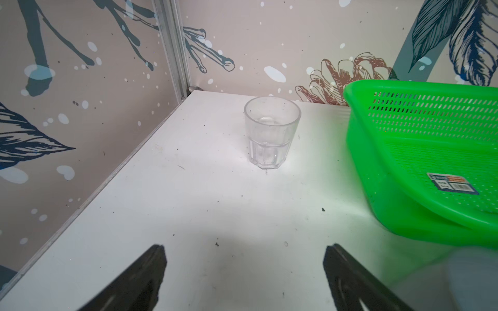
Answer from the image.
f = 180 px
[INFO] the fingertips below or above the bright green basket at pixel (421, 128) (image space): below
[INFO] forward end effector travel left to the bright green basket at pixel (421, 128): 9.6 inches
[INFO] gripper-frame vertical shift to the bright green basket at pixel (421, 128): 0.9 inches down
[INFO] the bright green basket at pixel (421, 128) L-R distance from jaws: 12.8 inches to the right
